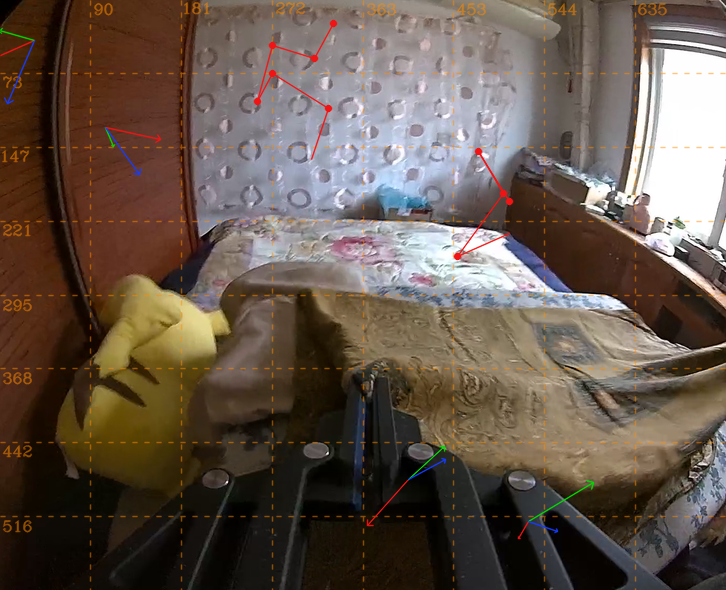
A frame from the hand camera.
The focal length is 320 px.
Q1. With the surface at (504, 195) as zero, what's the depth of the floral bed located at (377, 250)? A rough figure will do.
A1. Roughly -1.0 m.

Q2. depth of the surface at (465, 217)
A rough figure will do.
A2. About 2.3 m from the camera.

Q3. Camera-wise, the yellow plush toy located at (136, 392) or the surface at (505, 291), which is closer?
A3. The yellow plush toy located at (136, 392) is closest.

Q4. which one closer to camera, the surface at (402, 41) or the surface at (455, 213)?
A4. The surface at (402, 41) is nearer.

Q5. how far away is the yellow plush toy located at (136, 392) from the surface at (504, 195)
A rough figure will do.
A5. roughly 2.5 m

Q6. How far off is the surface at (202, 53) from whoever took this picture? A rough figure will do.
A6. I'd say 1.4 m.

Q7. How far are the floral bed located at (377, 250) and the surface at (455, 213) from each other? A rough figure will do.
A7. About 1.3 m apart.

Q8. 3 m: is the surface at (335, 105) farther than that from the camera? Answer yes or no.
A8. no

